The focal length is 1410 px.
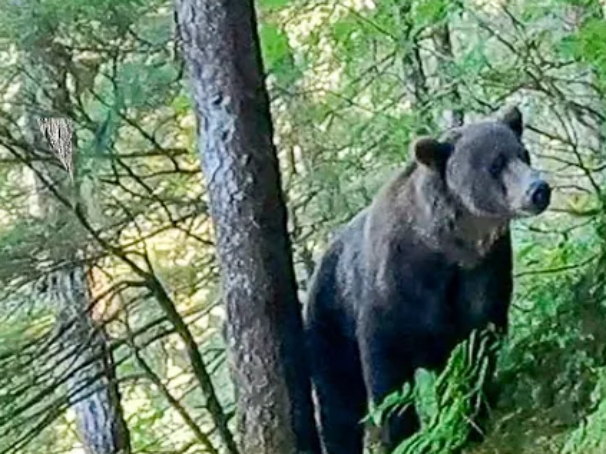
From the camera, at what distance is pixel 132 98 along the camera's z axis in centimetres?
824

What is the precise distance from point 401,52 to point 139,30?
2.29m

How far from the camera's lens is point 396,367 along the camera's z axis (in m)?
6.07

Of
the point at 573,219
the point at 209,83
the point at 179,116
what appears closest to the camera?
the point at 209,83

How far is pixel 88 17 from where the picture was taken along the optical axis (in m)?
8.09

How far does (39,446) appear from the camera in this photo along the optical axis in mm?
10778

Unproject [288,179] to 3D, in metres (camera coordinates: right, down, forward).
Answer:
(-0.11, -0.33, 10.02)

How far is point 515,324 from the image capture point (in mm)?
5899

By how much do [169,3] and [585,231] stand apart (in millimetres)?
2929

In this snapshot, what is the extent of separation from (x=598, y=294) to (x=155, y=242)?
5896mm

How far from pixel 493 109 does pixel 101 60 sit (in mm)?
2391

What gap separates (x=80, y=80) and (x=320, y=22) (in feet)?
7.44

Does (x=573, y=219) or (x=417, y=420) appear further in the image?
(x=573, y=219)

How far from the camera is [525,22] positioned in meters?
6.69

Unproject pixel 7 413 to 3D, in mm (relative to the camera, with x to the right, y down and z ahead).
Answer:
(-1719, 1081, 8070)

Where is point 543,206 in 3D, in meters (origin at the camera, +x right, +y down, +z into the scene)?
(0.93, -0.07, 5.58)

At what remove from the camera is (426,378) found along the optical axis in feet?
17.8

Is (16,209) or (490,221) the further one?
(16,209)

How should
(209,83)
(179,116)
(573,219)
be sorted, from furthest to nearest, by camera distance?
(573,219), (179,116), (209,83)

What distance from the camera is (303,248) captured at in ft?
32.7

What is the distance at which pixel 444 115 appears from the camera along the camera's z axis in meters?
9.54

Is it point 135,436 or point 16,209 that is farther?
point 135,436

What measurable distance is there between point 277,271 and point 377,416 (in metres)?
0.69
